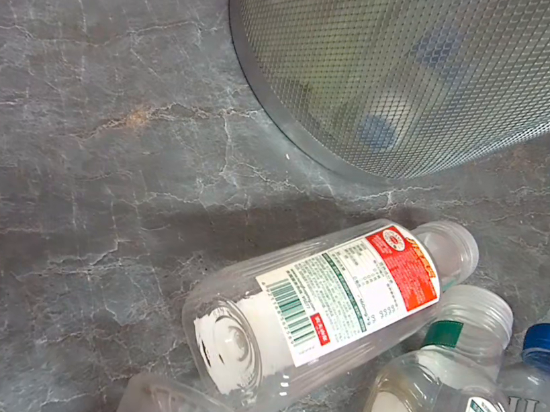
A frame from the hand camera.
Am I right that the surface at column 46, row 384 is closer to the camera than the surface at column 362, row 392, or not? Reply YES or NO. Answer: YES.
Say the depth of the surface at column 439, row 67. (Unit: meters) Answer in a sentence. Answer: The surface at column 439, row 67 lies at roughly 0.265 m from the camera.
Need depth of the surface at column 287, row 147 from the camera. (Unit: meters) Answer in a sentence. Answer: Relative to the camera, the surface at column 287, row 147 sits at a depth of 0.322 m.
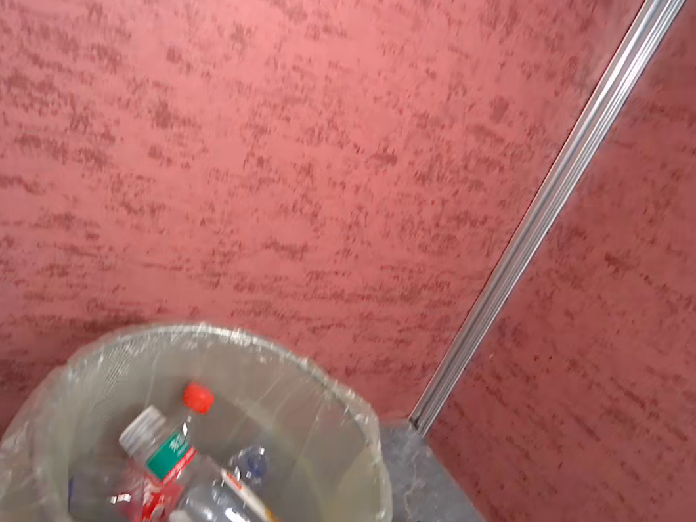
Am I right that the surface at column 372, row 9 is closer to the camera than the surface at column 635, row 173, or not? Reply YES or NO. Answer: YES.
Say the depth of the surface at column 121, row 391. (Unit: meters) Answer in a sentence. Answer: The surface at column 121, row 391 lies at roughly 0.359 m from the camera.
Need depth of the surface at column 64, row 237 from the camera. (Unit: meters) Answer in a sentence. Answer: Relative to the camera, the surface at column 64, row 237 sits at a depth of 0.435 m.
